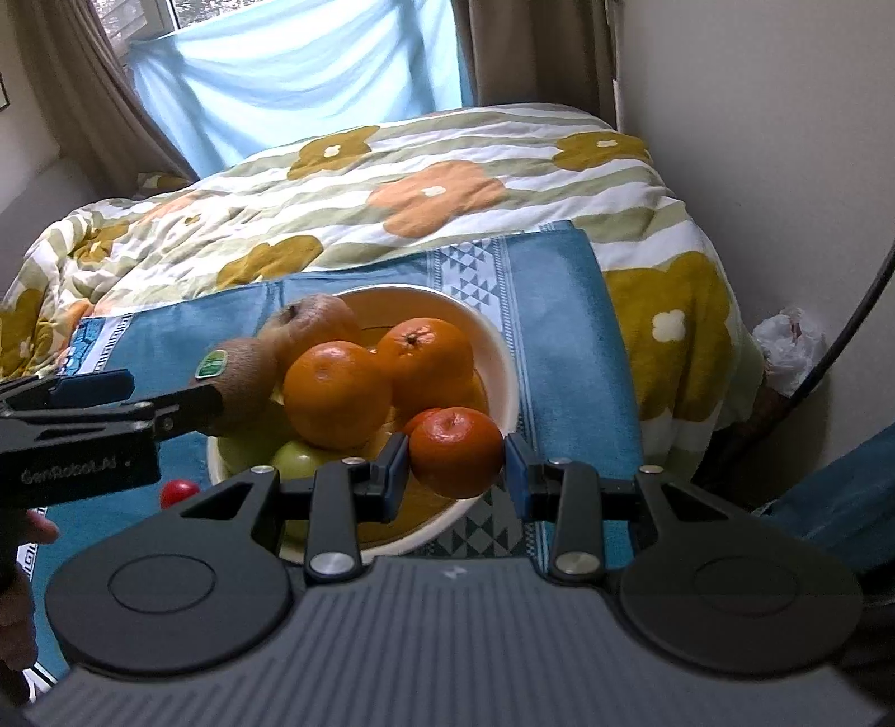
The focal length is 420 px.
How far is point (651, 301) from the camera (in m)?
0.53
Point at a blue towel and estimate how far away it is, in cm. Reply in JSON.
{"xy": [538, 286], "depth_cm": 32.3}
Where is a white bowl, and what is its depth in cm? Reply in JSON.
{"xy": [380, 306], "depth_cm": 30.8}
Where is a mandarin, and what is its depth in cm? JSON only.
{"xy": [337, 392], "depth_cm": 19.6}
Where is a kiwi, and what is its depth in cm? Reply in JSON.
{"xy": [240, 367], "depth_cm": 19.6}
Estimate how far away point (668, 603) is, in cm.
4.4
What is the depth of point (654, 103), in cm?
92.2
